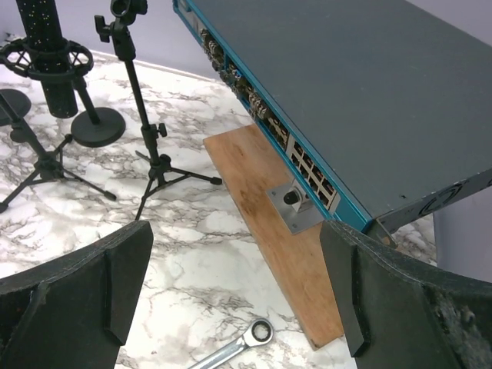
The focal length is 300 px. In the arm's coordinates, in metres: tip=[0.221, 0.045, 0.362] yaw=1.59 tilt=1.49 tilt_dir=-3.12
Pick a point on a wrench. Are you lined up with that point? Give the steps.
Wrench: at (250, 340)
Spot straight below the gripper: (227, 339)
Offset right in the picture: about 0.033 m
Offset up in the picture: about -0.002 m
Picture right, in the arm's axes = (cos(yaw), sin(yaw)) = (cos(1.59), sin(1.59)) = (-0.019, 1.000)
Picture up, in the arm's axes = (-sin(yaw), cos(yaw)) = (-1.000, -0.019)
Move = offset right * picture right + offset up * picture up = 0.033 * (-0.019, 1.000) + (-0.002) * (-1.000, -0.019) = (0.001, 0.033) m
Goal = tip + move = (0.221, 0.045) + (0.001, 0.033) = (0.222, 0.078) m
Distance to move = sqrt(0.001^2 + 0.033^2) = 0.033 m
Lined up (within 0.02 m)? 0.033 >= 0.02, so no
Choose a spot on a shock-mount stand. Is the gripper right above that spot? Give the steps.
Shock-mount stand: at (124, 19)
Spot straight below the gripper: (227, 339)
Offset right in the picture: about -0.127 m
Offset up in the picture: about 0.267 m
Picture right, in the arm's axes = (cos(yaw), sin(yaw)) = (cos(1.59), sin(1.59)) = (-0.019, 1.000)
Picture up, in the arm's axes = (-sin(yaw), cos(yaw)) = (-1.000, -0.019)
Move = offset right * picture right + offset up * picture up = -0.127 * (-0.019, 1.000) + 0.267 * (-1.000, -0.019) = (-0.265, -0.132) m
Goal = tip + move = (0.221, 0.045) + (-0.265, -0.132) = (-0.044, -0.087) m
Distance to move = sqrt((-0.265)^2 + (-0.132)^2) = 0.296 m
Lined up (within 0.02 m)? 0.296 >= 0.02, so no
